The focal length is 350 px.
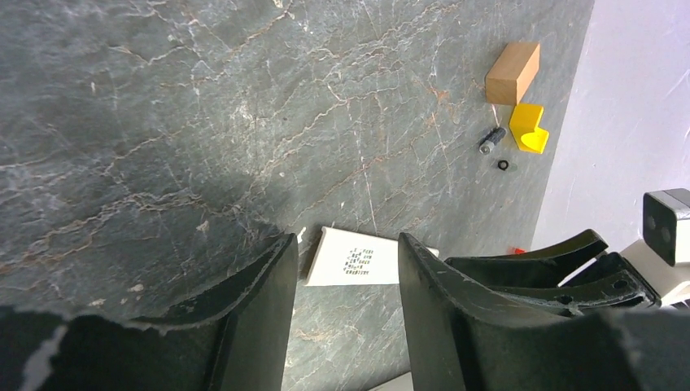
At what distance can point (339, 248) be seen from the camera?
172 mm

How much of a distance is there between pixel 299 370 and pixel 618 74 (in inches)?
25.89

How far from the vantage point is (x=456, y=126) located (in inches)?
10.02

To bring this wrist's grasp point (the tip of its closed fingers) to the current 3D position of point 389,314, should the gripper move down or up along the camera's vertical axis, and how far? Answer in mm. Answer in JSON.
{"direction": "down", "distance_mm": 66}

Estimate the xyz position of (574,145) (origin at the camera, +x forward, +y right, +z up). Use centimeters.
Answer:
(61.8, 39.6, 9.1)

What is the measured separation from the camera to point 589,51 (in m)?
0.569

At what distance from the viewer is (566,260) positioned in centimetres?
27.2

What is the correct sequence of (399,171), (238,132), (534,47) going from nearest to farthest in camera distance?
(238,132), (399,171), (534,47)

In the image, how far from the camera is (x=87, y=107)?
8.4 cm

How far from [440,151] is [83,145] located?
205 millimetres

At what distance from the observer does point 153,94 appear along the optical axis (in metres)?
0.095

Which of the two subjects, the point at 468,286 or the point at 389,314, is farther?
the point at 389,314

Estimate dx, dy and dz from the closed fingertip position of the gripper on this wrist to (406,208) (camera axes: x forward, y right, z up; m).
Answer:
(0.079, 0.038, 0.011)

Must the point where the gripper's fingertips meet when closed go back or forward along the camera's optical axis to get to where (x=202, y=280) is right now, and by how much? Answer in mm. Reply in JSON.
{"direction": "back", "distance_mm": 27}

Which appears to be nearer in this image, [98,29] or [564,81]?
[98,29]

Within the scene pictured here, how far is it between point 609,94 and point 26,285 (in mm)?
727

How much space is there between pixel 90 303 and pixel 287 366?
10.4 cm

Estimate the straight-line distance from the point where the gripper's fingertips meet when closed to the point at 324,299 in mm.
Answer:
51

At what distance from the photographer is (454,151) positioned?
0.864ft

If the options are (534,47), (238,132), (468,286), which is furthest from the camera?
(534,47)

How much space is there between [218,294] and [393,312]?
7.54 inches

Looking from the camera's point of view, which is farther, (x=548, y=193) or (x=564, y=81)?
(x=548, y=193)

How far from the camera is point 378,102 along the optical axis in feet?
0.571

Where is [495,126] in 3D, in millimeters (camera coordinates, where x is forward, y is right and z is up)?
(319, 132, 64)

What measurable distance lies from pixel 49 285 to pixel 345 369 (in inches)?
6.93

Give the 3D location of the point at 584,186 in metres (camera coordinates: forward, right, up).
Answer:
(0.626, 0.420, 0.019)

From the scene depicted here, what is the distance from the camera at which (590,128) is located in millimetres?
599
